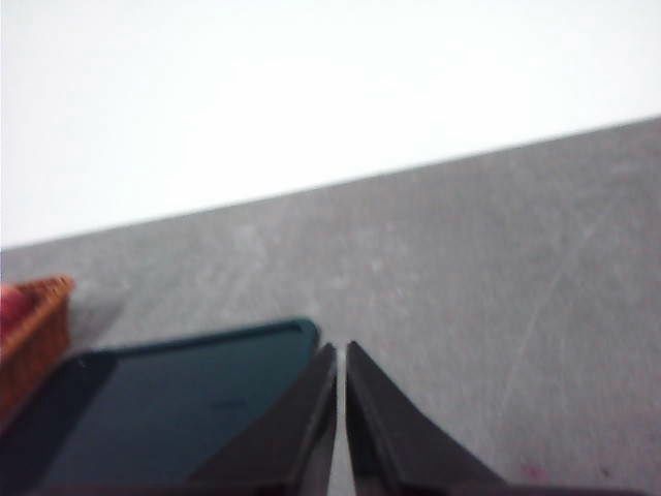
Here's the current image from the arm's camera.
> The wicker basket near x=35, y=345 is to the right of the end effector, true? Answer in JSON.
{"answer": false}
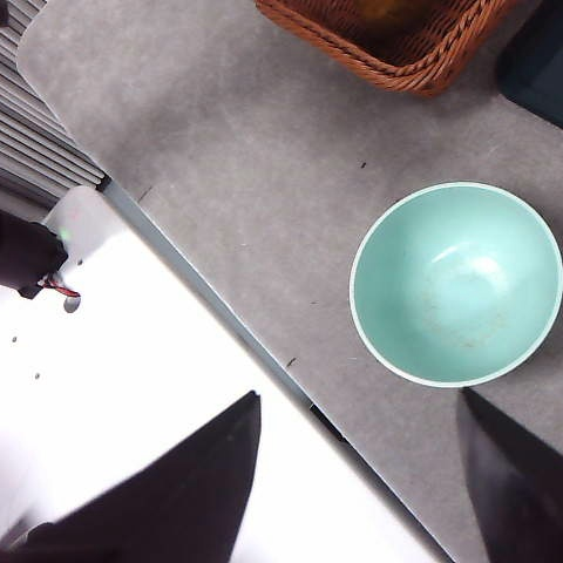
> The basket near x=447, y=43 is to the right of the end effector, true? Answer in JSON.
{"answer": true}
